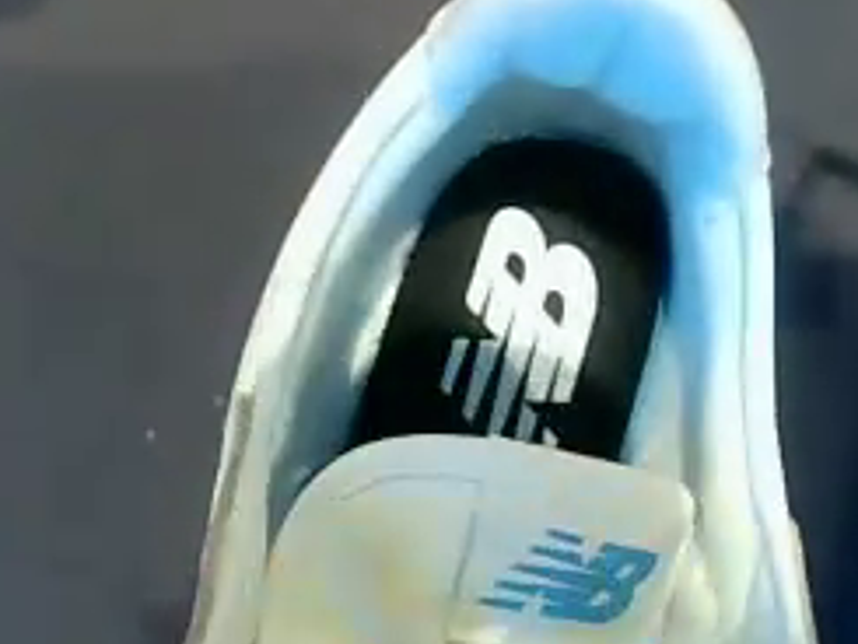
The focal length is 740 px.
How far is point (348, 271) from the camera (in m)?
0.124
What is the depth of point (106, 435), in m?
0.193
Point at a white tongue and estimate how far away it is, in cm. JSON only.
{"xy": [432, 558], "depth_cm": 10.8}
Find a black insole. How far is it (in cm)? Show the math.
Pixel: (527, 313)
Opposite edges: (403, 275), (649, 343)
Apparent size = √((649 − 403)² + (343 − 275)²) = 255 px
Real size ≈ 4.7 cm
Distance = focal length × real size ÷ apparent size = 740 × 4.7 ÷ 255 = 13.6 cm
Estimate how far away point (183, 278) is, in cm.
19.7
